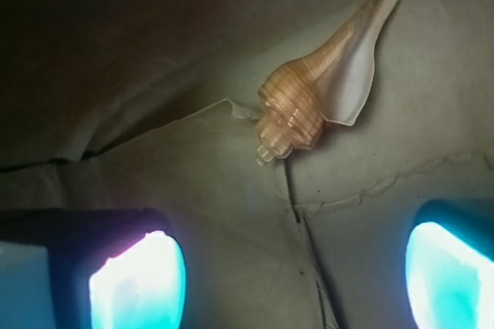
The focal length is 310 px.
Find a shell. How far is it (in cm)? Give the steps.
Position in the image: (321, 86)
Edge pixels: (312, 53), (359, 112)
Apparent size = sqrt((359 - 312)^2 + (112 - 53)^2) = 75 px
Physical size: about 2.7 cm
Depth = focal length * physical size / apparent size = 310 * 2.7 / 75 = 11.2 cm
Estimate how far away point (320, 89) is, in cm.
10.3
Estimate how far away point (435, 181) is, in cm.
11.6
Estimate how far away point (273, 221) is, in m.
0.127
